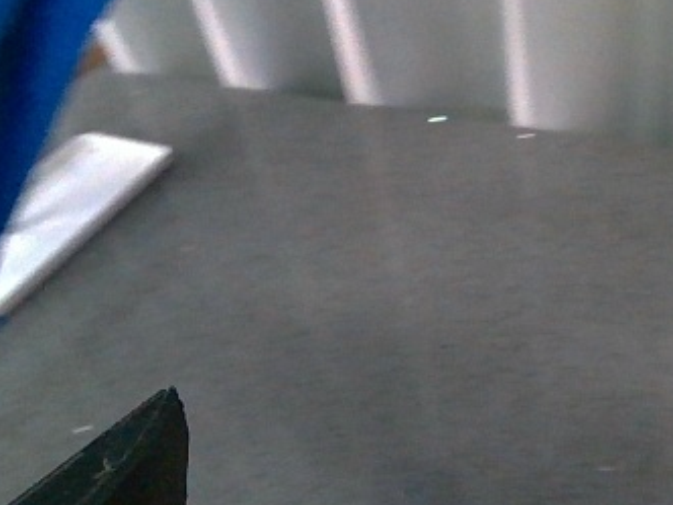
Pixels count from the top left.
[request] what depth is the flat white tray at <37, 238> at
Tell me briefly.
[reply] About 67.9 centimeters from the camera.
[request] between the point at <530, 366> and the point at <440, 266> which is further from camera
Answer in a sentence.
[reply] The more distant is the point at <440, 266>.
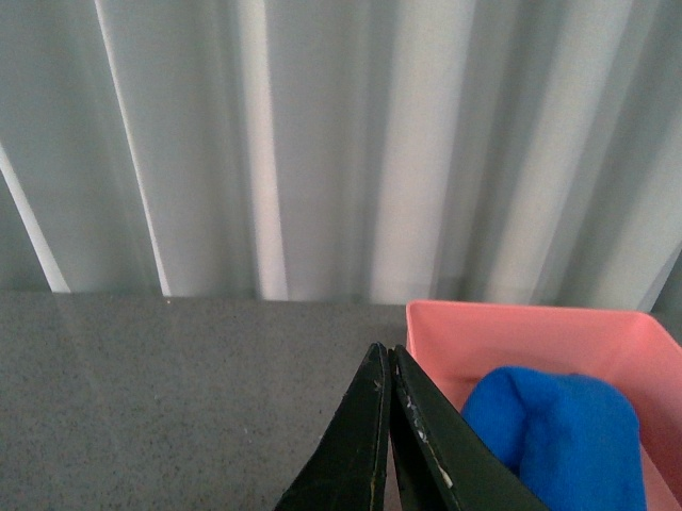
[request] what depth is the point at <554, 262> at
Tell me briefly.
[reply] About 58.1 centimeters from the camera.
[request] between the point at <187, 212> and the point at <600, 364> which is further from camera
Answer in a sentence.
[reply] The more distant is the point at <187, 212>.
